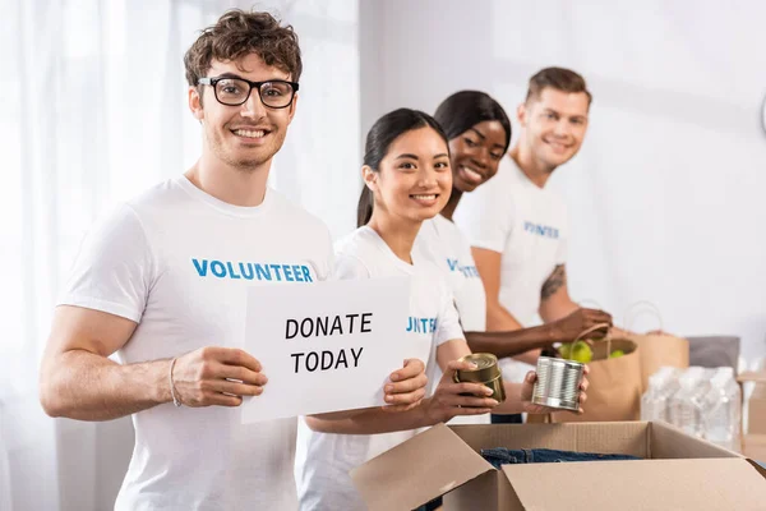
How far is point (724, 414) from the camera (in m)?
2.680
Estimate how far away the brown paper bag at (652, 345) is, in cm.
307.2
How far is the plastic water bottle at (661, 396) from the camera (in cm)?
270.9
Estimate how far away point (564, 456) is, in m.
1.425
